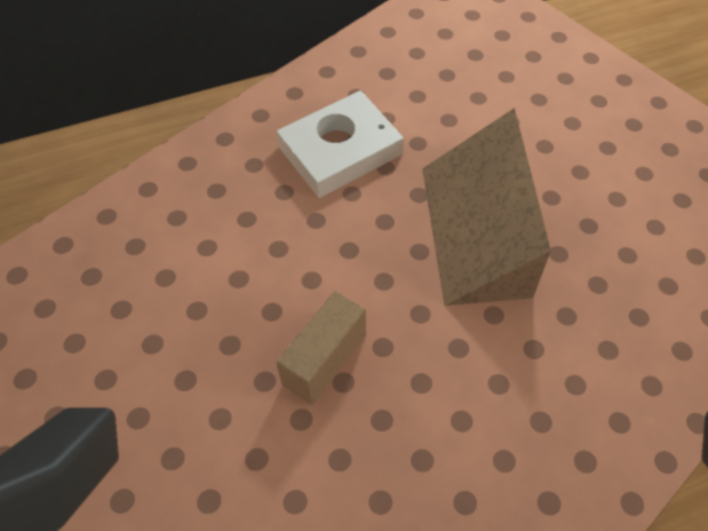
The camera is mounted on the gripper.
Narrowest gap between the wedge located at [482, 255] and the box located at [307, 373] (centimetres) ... 5.3
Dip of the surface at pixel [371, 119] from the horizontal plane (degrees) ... 0
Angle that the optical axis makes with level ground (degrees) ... 59
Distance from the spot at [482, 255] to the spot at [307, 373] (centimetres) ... 13.3
